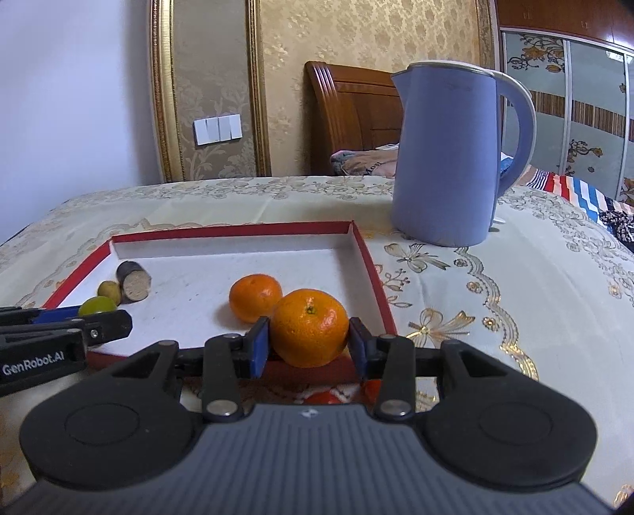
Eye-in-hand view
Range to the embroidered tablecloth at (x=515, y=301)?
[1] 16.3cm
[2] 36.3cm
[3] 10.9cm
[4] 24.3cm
4
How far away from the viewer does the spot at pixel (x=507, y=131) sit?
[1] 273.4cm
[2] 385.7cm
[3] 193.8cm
1
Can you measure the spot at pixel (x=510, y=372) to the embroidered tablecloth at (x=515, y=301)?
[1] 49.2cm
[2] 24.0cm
2
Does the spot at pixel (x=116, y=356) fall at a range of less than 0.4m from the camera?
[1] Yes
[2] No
1
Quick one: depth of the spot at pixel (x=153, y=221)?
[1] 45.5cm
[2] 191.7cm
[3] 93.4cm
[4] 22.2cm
1
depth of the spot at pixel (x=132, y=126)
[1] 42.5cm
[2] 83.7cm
2
